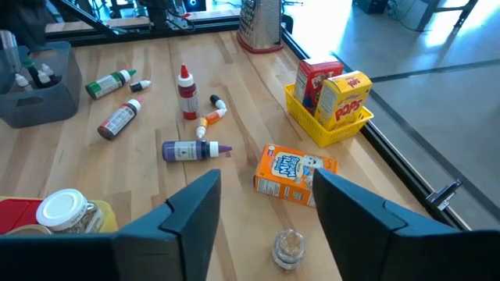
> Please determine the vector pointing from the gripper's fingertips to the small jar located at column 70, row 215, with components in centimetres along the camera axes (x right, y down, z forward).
-20.0, 6.4, 15.9
